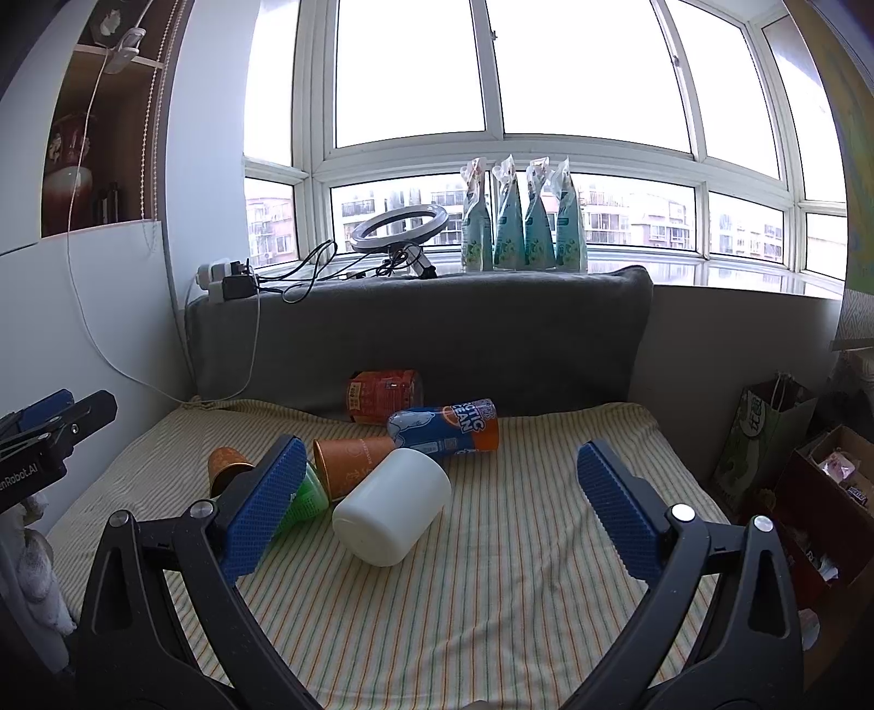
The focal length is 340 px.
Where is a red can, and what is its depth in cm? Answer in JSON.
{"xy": [375, 395], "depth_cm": 45.3}
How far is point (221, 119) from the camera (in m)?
0.595
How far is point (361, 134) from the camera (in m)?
1.121
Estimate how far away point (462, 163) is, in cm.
110.3
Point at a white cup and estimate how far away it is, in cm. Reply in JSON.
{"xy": [393, 506], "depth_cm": 24.6}
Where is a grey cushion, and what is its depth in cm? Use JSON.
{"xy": [538, 343], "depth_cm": 48.6}
